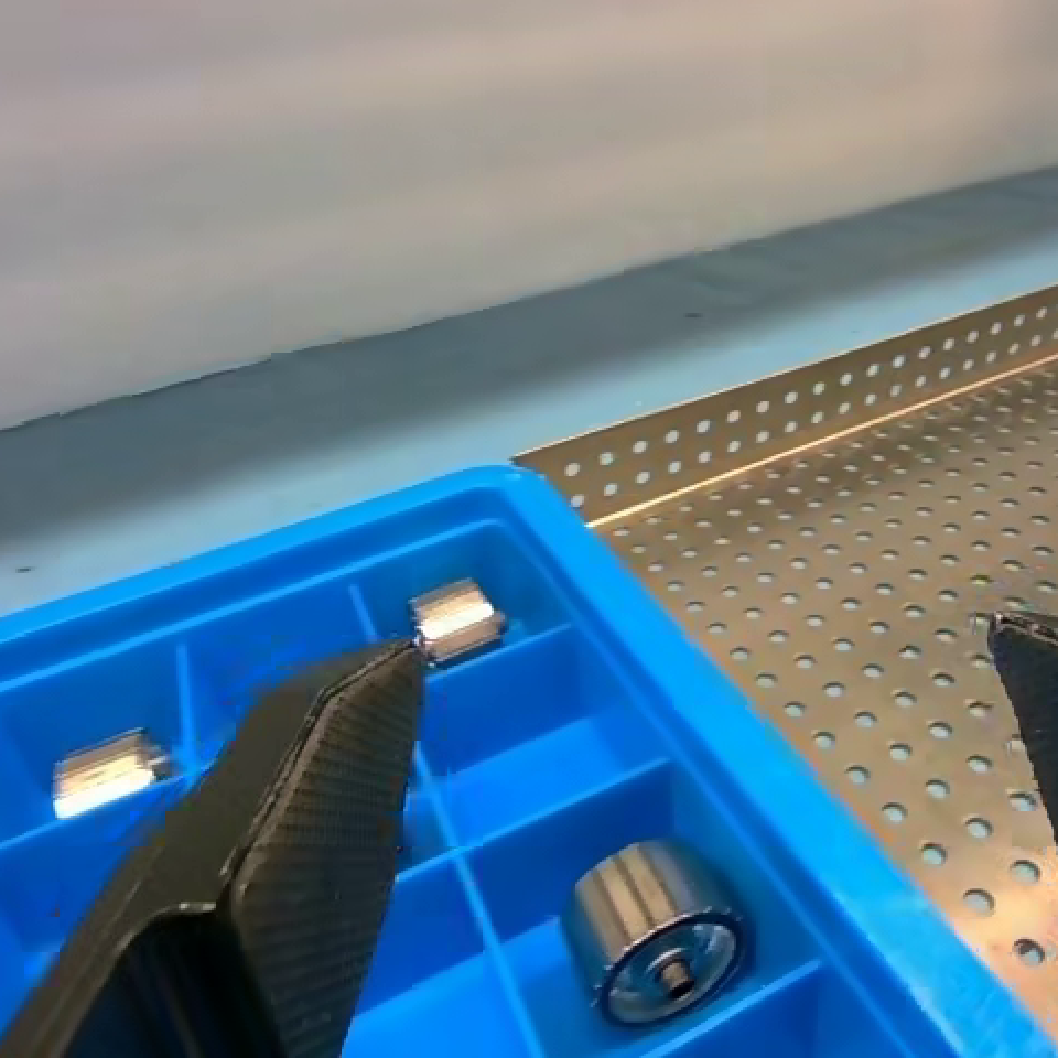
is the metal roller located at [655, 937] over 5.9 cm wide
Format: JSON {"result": false}
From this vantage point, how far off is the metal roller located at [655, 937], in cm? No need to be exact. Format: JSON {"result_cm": 16}
